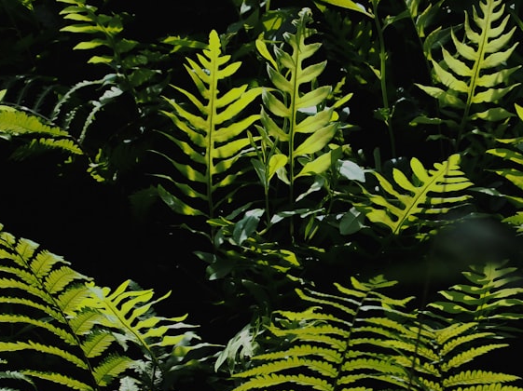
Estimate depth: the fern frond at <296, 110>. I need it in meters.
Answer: The range from the camera to the fern frond at <296, 110> is 1.769 meters.
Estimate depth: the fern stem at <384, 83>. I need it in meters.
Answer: The range from the camera to the fern stem at <384, 83> is 1.900 meters.
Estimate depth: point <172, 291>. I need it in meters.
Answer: The range from the camera to point <172, 291> is 1.946 meters.
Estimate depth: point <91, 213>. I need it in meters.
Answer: The range from the camera to point <91, 213> is 2.096 meters.
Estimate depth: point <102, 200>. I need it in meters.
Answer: The range from the camera to point <102, 200> is 2.092 meters.
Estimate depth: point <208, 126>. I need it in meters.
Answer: The range from the camera to point <208, 126> is 1.808 meters.
